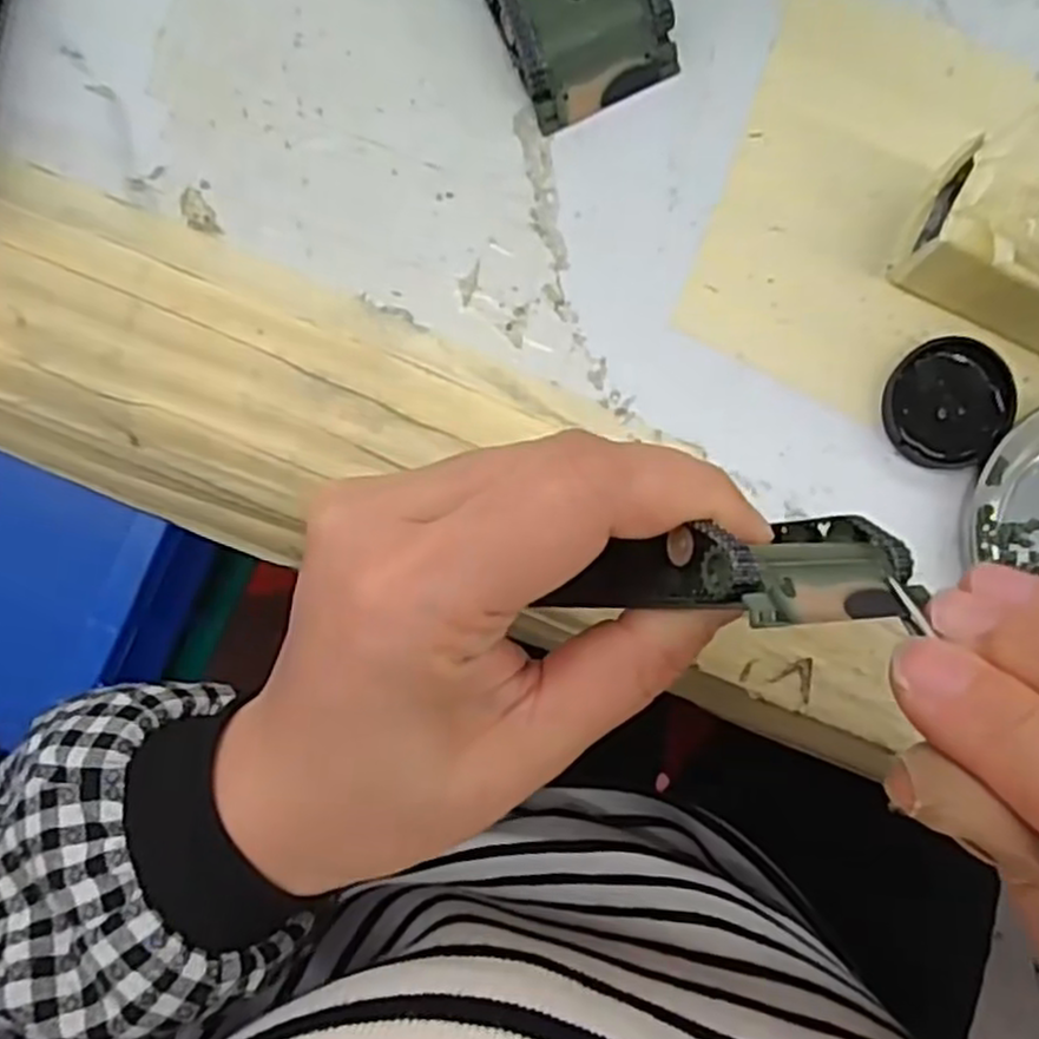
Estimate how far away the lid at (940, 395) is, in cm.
24.8
